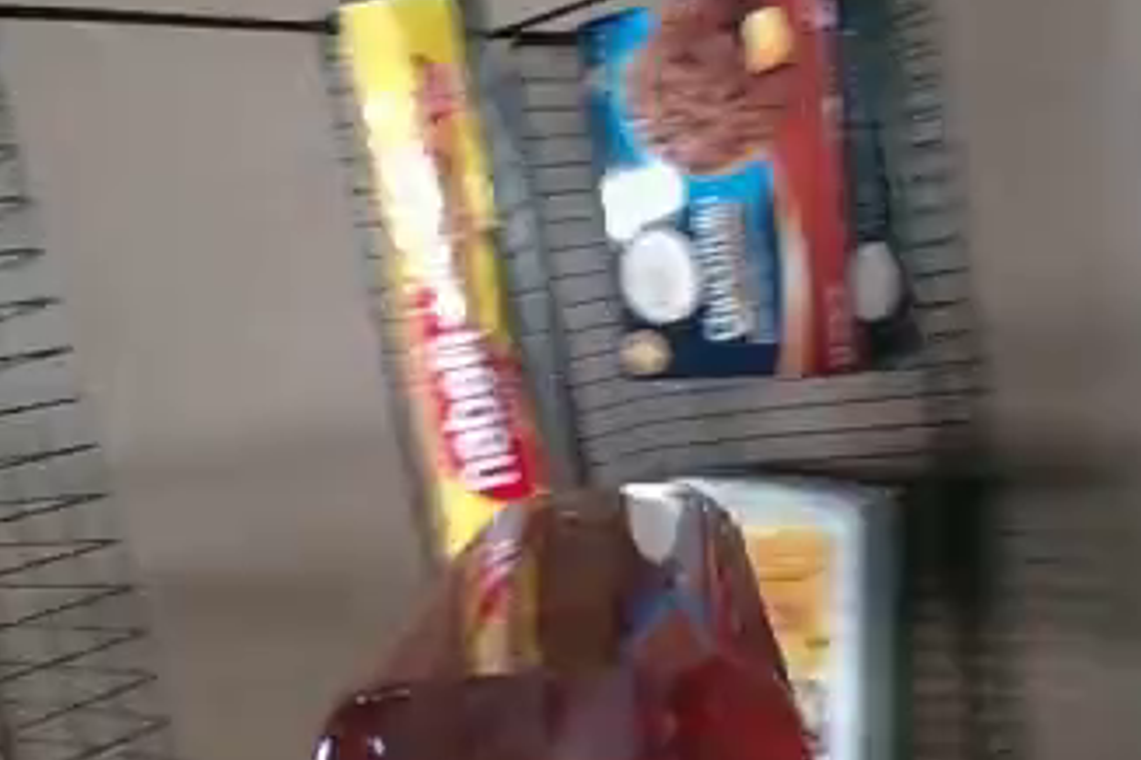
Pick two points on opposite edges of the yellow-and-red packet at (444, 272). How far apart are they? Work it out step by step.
True size ≈ 3.5 cm
Edges: (394, 282), (498, 262)
Apparent size = √((498 − 394)² + (282 − 262)²) = 106 px
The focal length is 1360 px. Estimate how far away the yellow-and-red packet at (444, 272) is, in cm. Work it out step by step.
Depth = focal length × true size ÷ apparent size = 1360 × 3.5 ÷ 106 = 44.9 cm
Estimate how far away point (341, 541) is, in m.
0.86
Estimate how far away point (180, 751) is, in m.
1.05
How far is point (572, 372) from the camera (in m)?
0.70
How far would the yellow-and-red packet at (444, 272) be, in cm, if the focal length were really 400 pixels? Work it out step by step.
Depth = focal length × true size ÷ apparent size = 400 × 3.5 ÷ 106 = 13.2 cm
